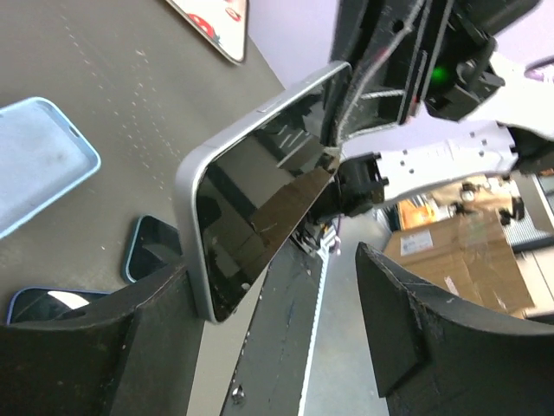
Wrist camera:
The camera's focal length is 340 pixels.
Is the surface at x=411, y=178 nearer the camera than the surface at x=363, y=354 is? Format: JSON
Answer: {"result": true}
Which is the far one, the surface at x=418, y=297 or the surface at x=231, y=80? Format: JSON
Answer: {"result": "surface at x=231, y=80"}
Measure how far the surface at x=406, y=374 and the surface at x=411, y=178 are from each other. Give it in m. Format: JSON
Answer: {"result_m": 0.468}
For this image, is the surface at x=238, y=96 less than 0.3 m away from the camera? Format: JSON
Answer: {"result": false}
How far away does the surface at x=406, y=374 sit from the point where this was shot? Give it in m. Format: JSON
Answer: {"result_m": 0.088}
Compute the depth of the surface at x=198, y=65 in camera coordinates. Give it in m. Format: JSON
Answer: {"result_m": 0.510}
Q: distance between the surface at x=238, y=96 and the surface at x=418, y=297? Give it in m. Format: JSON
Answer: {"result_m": 0.543}
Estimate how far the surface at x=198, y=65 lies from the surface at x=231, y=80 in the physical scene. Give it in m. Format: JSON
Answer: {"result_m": 0.074}
